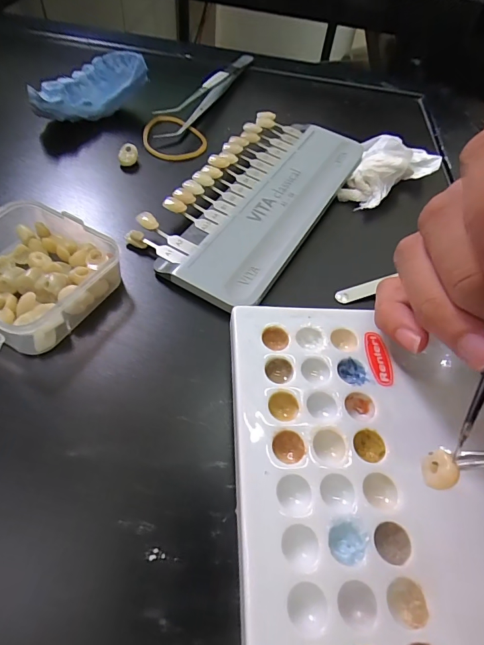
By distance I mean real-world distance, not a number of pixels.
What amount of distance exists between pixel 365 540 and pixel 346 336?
0.071 metres

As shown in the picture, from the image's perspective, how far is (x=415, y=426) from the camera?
0.131 m

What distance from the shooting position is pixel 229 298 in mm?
163

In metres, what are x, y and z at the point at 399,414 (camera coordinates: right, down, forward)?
(0.054, 0.032, 0.134)

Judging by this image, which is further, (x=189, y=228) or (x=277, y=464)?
(x=189, y=228)

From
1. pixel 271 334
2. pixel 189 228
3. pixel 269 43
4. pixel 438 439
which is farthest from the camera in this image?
pixel 269 43

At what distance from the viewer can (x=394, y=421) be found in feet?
0.433

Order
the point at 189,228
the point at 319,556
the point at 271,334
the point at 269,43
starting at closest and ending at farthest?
1. the point at 319,556
2. the point at 271,334
3. the point at 189,228
4. the point at 269,43

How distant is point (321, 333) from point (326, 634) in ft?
0.301

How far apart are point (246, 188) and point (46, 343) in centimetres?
12.6

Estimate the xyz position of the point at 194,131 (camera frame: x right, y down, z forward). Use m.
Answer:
(-0.030, -0.122, 0.248)

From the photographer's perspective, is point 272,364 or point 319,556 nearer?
point 319,556

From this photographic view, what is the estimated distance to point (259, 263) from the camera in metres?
0.176

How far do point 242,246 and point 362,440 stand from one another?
99 mm

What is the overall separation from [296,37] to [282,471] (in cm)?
41.4

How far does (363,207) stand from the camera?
8.49 inches

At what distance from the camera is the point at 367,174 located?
0.707ft

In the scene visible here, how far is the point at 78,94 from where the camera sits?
0.748ft

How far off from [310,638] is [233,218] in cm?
16.1

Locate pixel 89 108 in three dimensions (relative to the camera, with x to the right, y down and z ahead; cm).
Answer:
(-9.1, -12.7, 23.2)

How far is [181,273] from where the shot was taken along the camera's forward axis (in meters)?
0.166

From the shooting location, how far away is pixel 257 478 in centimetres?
11.6

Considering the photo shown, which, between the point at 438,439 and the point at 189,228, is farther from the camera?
the point at 189,228
